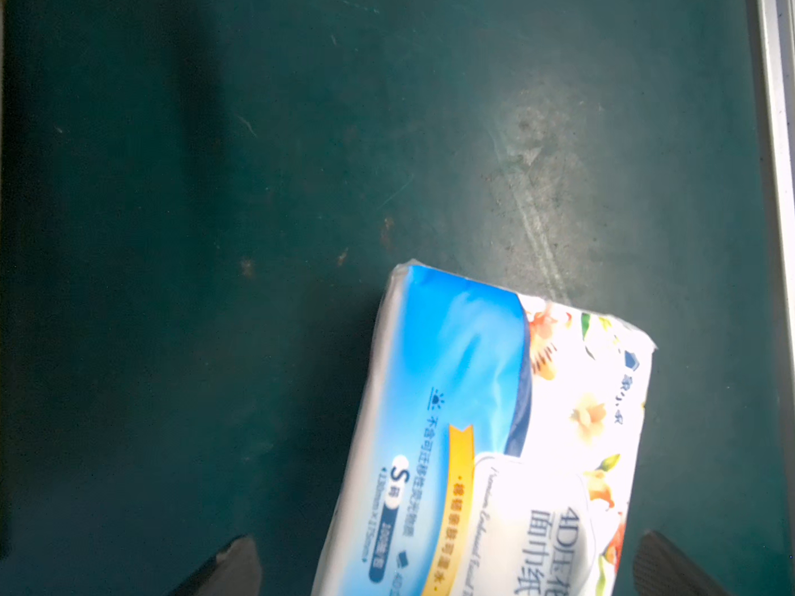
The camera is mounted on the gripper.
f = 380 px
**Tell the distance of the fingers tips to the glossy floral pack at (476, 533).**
0.010 m

